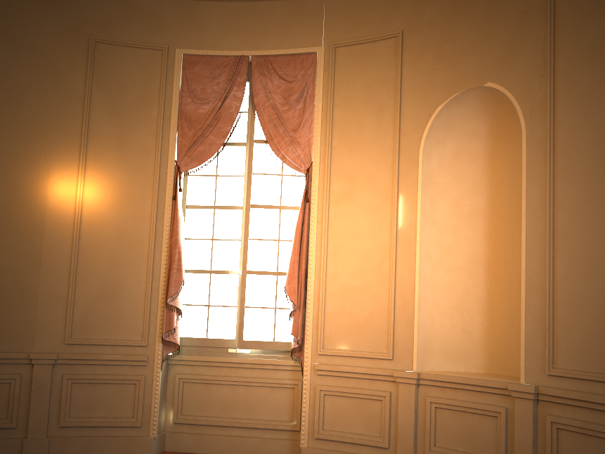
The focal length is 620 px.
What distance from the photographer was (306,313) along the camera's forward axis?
215 inches

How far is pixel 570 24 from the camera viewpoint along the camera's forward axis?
425cm

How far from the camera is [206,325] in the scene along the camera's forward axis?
590cm

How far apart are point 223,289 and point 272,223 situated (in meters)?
0.78

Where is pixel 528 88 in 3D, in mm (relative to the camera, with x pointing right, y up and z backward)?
(1643, 1006, -4503)

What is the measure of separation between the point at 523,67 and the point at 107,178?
3705 mm

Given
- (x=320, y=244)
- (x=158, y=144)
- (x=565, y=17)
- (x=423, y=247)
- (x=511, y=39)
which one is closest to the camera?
(x=565, y=17)

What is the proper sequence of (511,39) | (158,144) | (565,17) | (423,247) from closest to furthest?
(565,17), (511,39), (423,247), (158,144)

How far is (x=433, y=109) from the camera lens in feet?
16.8

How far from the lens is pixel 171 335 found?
568cm

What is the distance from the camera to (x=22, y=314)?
18.0 ft

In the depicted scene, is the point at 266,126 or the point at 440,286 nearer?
the point at 440,286

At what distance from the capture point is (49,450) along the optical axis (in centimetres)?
539

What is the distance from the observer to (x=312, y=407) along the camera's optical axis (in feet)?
17.5

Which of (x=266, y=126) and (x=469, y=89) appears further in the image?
(x=266, y=126)

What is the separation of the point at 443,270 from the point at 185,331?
8.16 feet

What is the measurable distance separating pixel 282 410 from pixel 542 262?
275cm

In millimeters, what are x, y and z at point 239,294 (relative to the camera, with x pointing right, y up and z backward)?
(-592, -638, -5870)

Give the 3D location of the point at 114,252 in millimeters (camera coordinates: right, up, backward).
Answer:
(-1698, -235, -5750)

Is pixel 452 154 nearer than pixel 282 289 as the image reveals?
Yes

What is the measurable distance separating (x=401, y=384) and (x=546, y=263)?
1.52 meters

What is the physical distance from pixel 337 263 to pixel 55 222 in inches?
99.7

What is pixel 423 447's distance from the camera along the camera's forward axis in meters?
4.76
